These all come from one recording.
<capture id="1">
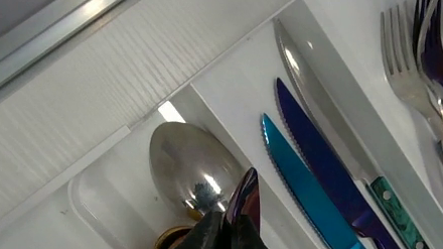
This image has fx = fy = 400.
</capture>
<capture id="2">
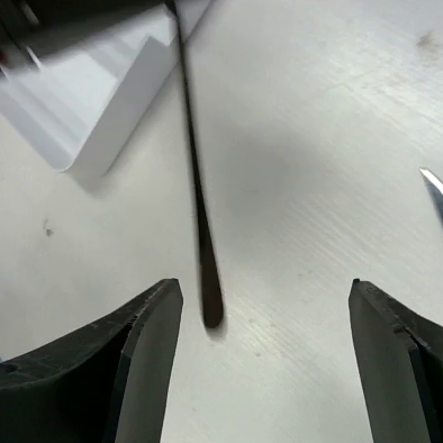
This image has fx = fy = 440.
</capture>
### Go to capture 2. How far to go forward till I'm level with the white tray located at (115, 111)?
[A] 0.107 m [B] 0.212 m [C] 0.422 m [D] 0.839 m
B

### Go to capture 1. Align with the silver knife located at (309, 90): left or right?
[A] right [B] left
A

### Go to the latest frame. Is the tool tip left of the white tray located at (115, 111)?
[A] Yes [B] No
B

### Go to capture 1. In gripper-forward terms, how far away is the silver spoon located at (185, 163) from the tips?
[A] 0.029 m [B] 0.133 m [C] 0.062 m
C

